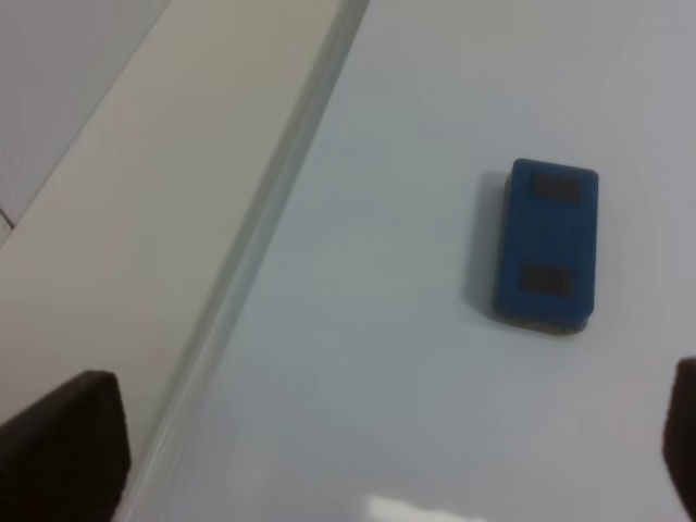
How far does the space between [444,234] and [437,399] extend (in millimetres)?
111

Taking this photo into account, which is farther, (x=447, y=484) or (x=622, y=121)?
(x=622, y=121)

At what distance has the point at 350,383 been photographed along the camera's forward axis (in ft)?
1.218

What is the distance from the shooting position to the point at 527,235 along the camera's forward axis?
15.80 inches

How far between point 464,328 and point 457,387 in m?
0.038

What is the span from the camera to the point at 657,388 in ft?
1.223

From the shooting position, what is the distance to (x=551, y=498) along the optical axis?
0.336m

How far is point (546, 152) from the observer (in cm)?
45.2

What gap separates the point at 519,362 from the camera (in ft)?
1.249

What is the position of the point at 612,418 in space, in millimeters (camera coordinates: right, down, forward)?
(141, 83, 363)

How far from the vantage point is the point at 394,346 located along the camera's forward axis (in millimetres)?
385

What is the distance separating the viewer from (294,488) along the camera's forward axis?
336mm

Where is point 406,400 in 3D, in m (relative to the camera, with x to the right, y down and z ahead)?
(0.029, 0.075, 0.366)

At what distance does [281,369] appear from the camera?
37.6cm

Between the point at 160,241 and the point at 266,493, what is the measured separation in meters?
0.180

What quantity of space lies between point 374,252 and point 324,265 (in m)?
0.033

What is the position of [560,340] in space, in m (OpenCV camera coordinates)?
(0.121, 0.044, 0.388)

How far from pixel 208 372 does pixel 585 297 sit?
0.719 feet

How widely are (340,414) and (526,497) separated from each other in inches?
4.09
